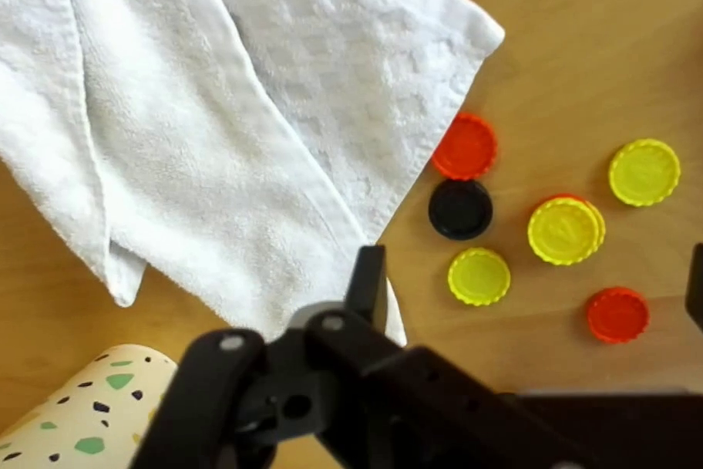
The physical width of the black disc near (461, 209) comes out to 3.1 cm.
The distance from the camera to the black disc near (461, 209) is 27.5 cm.
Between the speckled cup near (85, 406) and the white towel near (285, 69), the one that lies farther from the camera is the speckled cup.
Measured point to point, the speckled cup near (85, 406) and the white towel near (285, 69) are 20.5 cm apart.
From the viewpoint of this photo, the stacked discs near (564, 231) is 26.3 cm away.
